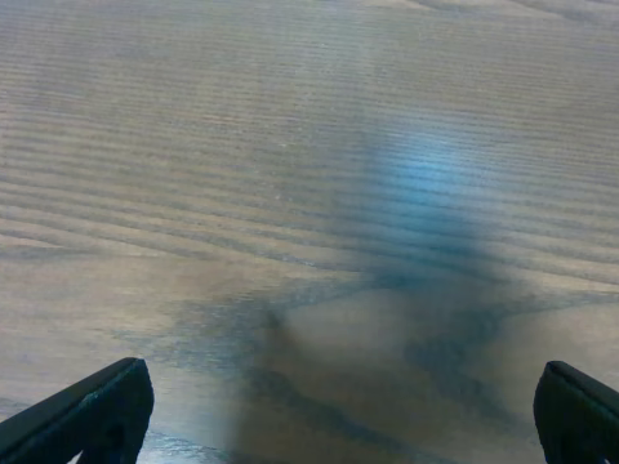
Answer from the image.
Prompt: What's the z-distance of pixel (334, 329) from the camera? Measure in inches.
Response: 6.8 in

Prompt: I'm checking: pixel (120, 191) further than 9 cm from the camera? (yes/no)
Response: yes

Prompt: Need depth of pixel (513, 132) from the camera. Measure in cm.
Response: 21.3 cm

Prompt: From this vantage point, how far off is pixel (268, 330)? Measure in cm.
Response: 17.5 cm

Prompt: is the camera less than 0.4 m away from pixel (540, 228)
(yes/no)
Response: yes

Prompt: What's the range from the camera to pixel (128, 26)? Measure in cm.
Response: 25.7 cm

